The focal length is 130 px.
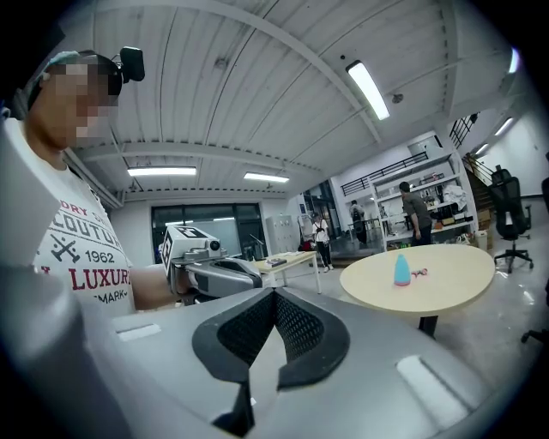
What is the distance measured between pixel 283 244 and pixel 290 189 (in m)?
2.129

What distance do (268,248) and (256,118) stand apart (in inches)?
150.69

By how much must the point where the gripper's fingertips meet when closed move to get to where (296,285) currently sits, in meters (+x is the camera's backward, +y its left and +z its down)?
(-2.547, -0.477, 1.311)

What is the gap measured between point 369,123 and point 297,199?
4.020 m

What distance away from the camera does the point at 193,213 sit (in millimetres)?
3563

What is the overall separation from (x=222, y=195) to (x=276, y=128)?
262.8 centimetres

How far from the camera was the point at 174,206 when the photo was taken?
128.59 inches

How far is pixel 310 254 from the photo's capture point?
79.89 inches

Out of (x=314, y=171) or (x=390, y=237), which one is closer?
(x=390, y=237)

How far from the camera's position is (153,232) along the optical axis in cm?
282.2

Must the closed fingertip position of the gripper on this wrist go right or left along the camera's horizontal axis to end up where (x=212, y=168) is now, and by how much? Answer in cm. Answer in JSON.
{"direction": "left", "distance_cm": 137.4}

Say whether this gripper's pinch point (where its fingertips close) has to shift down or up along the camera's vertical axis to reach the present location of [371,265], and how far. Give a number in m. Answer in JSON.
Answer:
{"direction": "down", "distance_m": 0.276}

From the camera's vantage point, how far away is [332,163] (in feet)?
10.877

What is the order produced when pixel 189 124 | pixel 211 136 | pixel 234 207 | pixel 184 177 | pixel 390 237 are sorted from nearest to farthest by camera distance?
pixel 189 124 < pixel 211 136 < pixel 390 237 < pixel 184 177 < pixel 234 207

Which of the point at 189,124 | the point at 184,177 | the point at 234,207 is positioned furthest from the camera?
the point at 234,207

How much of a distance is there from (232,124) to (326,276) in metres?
3.513

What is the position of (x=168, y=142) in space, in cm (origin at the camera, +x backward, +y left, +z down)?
(-149.6, 166.5, -125.7)

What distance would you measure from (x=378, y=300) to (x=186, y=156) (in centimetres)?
302.3

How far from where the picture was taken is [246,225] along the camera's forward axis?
173.61 inches

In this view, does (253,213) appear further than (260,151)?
Yes

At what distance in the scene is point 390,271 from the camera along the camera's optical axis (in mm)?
626

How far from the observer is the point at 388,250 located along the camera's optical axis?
7.107 ft

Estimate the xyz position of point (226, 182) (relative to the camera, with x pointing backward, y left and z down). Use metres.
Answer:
(-3.324, 1.332, -1.109)

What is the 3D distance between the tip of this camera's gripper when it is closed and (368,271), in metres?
0.969

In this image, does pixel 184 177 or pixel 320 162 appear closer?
pixel 184 177

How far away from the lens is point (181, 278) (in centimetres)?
13.8

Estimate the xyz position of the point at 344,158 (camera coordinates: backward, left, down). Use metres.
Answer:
(-3.076, -1.899, -1.768)
